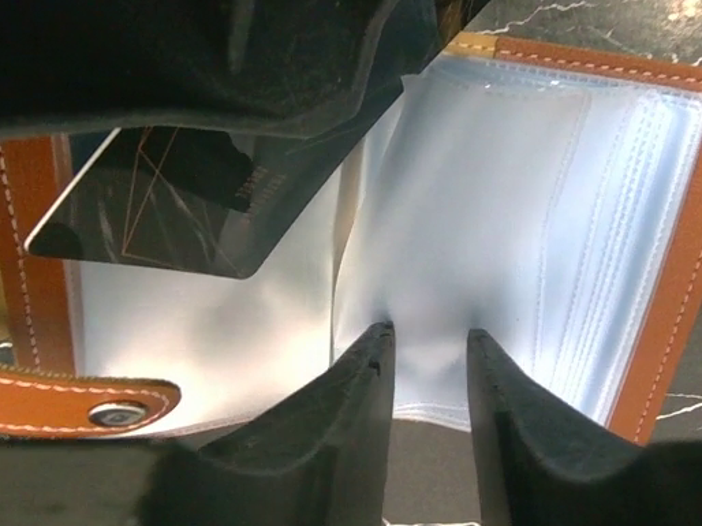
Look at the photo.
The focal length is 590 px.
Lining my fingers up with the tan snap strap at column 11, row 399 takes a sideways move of 0.069 metres to the left.
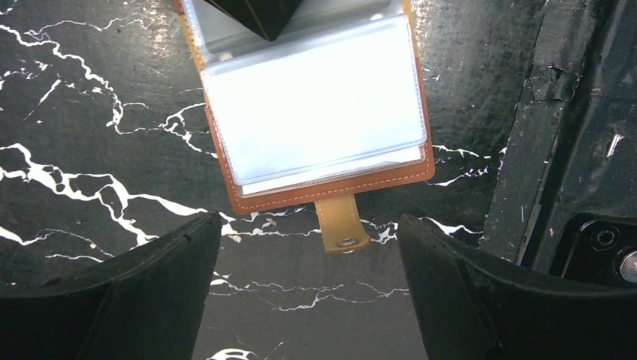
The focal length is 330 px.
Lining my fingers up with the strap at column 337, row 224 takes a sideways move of 0.016 metres to the right.
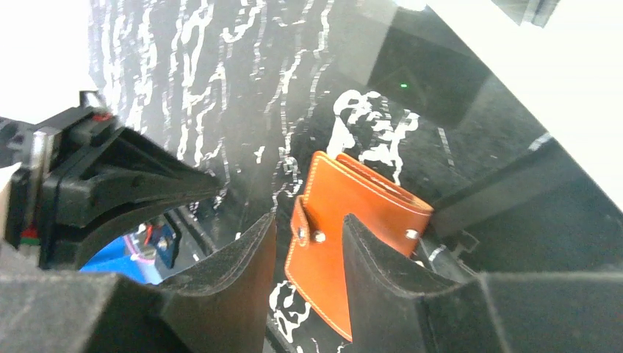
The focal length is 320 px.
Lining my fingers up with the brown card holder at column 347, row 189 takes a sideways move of 0.023 metres to the right.
